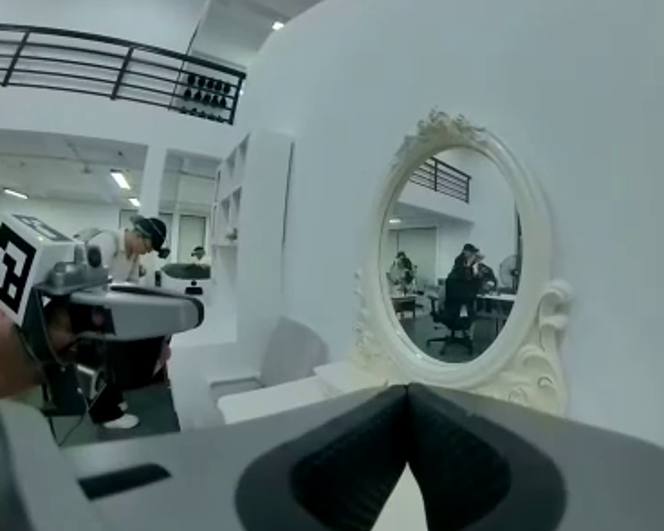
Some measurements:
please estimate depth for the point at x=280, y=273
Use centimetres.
roughly 152.9 cm
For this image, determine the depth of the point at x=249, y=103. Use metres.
roughly 2.590 m
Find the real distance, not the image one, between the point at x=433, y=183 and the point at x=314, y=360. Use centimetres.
roughly 83.8 cm
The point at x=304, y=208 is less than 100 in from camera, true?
yes
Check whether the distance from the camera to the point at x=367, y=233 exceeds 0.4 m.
yes
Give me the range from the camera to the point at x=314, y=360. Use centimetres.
roughly 112.9 cm
